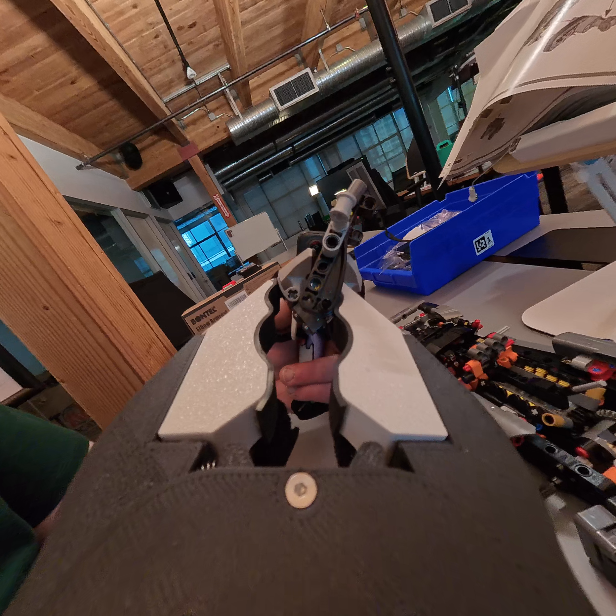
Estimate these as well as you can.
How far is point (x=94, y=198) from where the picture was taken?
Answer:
About 134 inches.
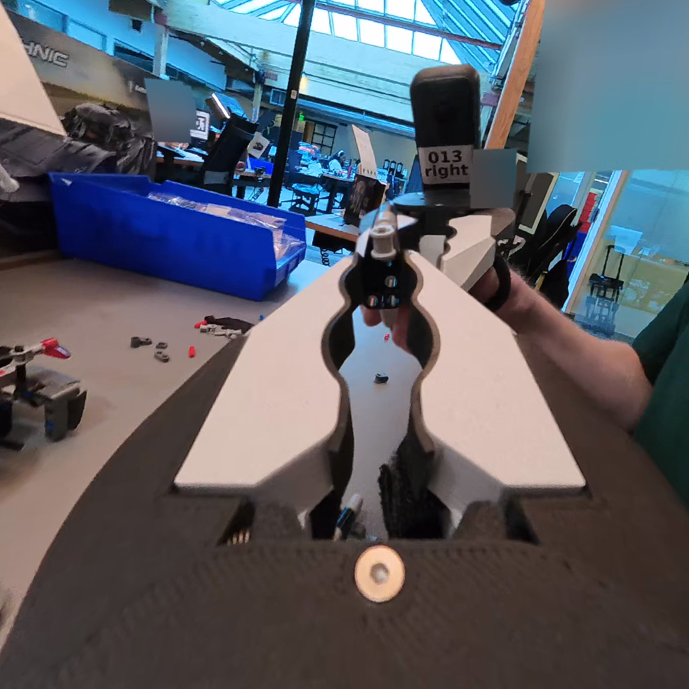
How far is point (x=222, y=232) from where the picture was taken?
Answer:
About 20 inches.
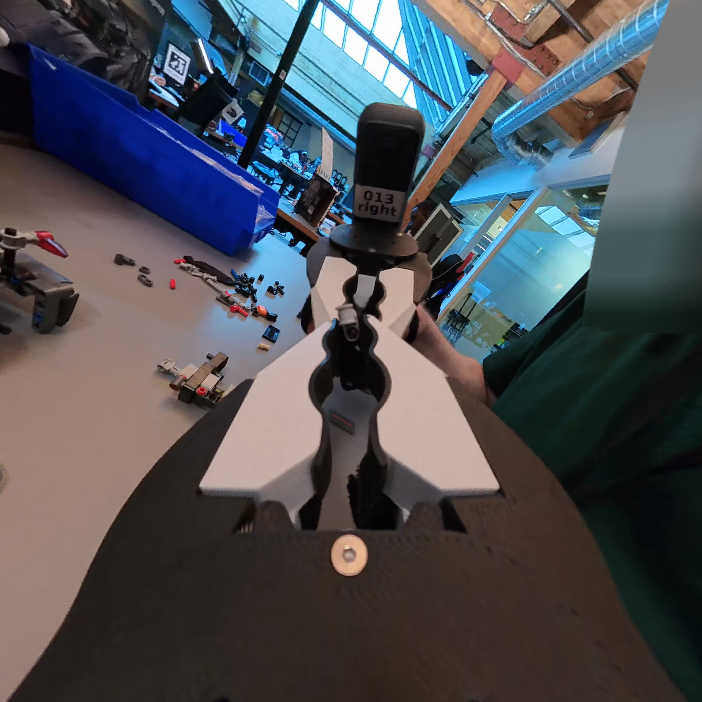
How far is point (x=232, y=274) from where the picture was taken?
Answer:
About 16 inches.
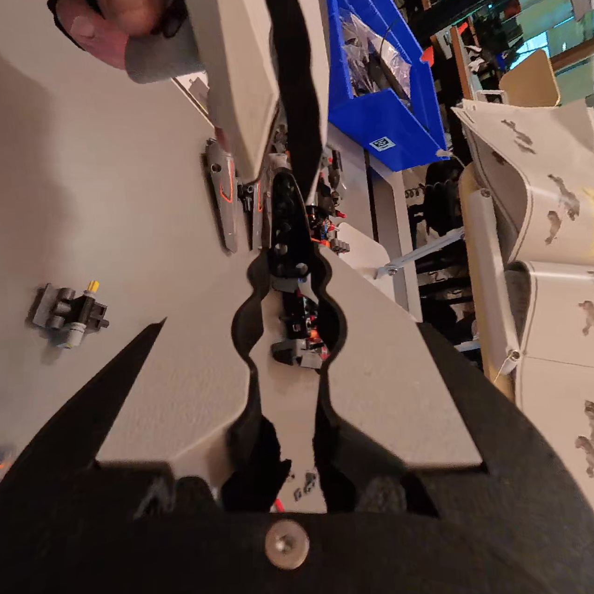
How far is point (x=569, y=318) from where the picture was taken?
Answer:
About 15 inches.
